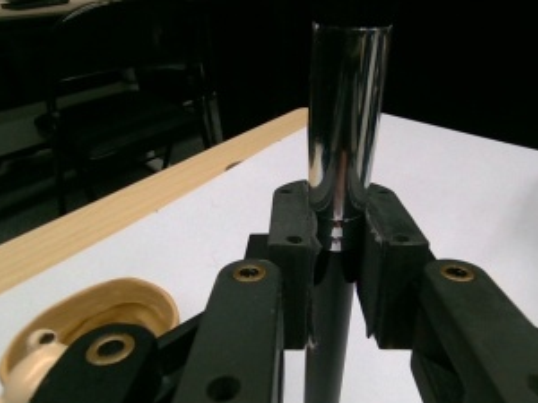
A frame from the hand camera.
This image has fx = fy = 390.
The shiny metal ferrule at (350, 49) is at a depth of 0.07 meters.
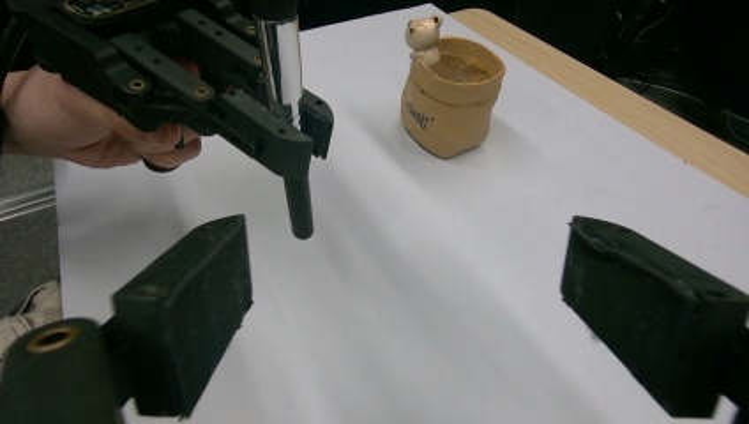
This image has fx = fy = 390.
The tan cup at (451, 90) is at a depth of 0.29 meters.
